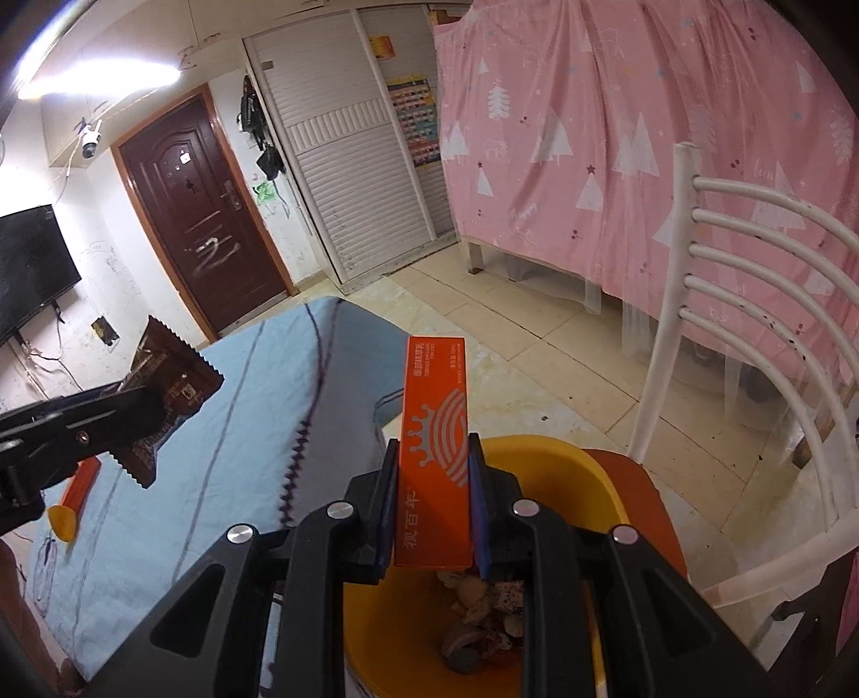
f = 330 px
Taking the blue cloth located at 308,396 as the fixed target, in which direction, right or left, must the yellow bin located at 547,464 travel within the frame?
left
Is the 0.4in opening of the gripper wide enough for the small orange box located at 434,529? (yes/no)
No.
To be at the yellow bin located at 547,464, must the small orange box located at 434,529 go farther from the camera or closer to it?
farther
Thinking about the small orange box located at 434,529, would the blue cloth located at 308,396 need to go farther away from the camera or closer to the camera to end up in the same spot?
closer
